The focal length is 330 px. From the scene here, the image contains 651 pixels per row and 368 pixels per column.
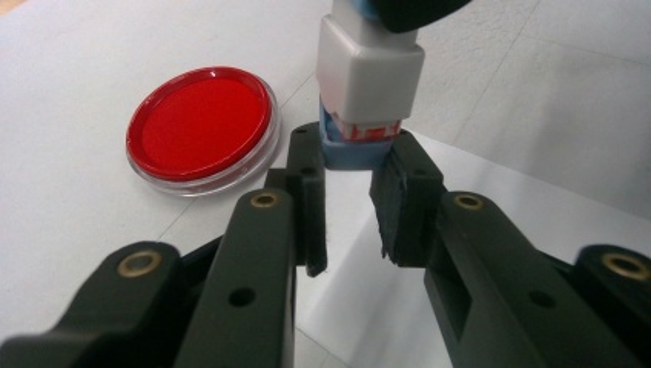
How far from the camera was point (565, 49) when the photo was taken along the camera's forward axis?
7.33 inches

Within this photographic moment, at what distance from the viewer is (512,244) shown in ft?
0.200

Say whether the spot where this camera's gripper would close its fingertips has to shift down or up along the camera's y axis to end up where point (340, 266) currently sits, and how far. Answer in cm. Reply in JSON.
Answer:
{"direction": "down", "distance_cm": 3.8}

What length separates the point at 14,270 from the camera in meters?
0.153

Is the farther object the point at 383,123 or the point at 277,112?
the point at 277,112

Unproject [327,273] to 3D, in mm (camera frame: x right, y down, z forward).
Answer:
(1, 36, 135)

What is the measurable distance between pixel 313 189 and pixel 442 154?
9.9 centimetres

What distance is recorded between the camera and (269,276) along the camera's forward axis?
2.20 inches

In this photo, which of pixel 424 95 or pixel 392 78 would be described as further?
pixel 424 95

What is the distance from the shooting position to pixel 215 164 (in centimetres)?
15.2

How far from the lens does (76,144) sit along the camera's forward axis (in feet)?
0.632

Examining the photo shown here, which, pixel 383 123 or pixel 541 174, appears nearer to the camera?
pixel 383 123

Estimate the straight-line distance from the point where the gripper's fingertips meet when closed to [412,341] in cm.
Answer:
6.7

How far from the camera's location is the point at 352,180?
0.156 meters

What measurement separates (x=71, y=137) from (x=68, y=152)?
12mm

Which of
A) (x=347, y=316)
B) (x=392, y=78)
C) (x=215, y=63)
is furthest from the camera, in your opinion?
(x=215, y=63)

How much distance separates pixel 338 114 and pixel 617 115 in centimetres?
16.3

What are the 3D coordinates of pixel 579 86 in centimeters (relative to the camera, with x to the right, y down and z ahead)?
(13.1, -5.1, 17.0)

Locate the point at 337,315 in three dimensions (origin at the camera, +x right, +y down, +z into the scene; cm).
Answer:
(0.4, 4.9, 12.6)

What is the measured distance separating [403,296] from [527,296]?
0.081 m

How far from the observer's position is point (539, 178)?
0.477 feet

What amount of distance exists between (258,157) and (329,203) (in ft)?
0.141

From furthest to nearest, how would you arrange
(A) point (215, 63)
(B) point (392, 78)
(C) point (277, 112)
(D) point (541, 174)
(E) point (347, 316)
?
(A) point (215, 63)
(C) point (277, 112)
(D) point (541, 174)
(E) point (347, 316)
(B) point (392, 78)

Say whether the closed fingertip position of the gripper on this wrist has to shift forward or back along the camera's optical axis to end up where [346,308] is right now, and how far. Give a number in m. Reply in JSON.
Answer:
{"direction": "forward", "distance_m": 0.019}

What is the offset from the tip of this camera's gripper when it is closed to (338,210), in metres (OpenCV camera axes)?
(0.001, 0.016, 0.041)

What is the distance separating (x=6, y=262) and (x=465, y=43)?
0.875 feet

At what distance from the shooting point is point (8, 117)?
213 millimetres
